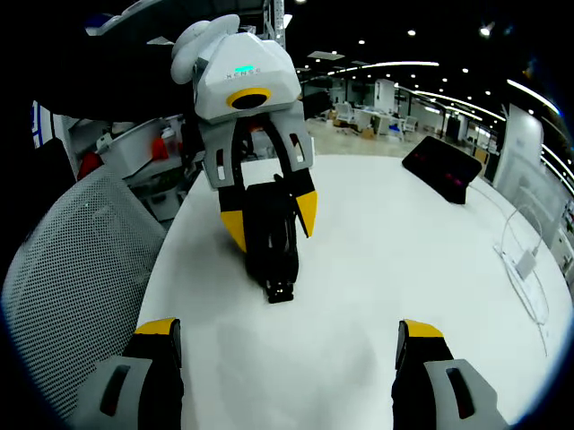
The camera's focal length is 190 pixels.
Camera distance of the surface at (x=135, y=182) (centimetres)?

Approximately 82.9 centimetres.

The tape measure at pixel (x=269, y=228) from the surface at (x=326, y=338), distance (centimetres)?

roughly 10.7 centimetres

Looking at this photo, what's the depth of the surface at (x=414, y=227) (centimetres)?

Roughly 25.0 centimetres from the viewpoint.

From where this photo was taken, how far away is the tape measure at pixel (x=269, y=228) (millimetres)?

The depth is 157 millimetres.

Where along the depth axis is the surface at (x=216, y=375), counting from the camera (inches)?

Roughly 4.5 inches.

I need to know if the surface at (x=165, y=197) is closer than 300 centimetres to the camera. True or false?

true

